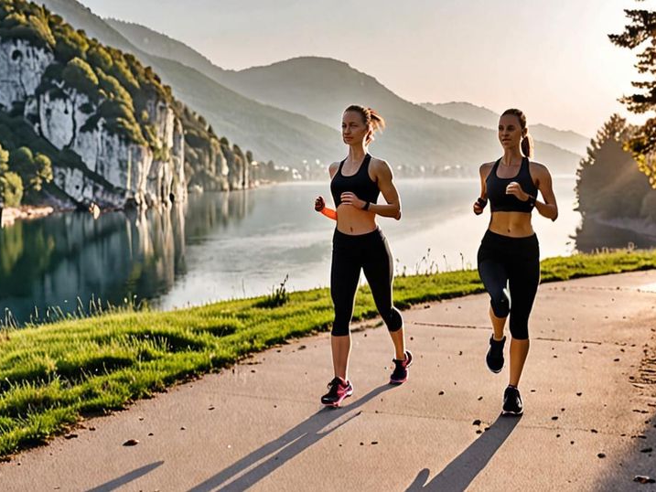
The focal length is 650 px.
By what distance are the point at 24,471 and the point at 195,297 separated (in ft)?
113

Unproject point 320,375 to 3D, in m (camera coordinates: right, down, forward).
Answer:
(-0.08, 1.44, 7.26)

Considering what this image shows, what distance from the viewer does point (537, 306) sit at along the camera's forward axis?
11509 millimetres

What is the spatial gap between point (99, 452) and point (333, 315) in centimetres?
574

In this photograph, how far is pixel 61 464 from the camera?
4.96 metres

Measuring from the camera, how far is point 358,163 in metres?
6.30

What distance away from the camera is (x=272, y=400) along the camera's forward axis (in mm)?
6399

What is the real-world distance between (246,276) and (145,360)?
3798 centimetres

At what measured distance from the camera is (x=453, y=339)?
9.01 metres

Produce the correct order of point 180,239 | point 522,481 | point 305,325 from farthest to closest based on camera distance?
point 180,239 → point 305,325 → point 522,481

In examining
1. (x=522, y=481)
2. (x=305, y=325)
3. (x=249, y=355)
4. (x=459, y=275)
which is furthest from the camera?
(x=459, y=275)

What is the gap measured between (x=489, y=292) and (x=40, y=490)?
4.04m

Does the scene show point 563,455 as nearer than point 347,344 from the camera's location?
Yes

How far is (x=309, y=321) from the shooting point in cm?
999

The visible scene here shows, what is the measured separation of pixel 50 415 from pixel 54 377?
4.80ft

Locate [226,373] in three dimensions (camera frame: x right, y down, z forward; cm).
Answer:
(-115, 145, 742)

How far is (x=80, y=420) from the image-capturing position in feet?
19.3

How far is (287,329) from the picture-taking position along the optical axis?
373 inches

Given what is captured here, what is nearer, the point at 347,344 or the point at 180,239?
the point at 347,344

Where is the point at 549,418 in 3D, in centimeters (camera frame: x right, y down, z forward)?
(196, 152, 574)

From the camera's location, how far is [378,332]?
9.58 m

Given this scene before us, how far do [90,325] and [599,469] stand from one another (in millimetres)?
8442

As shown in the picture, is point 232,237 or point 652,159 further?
point 232,237
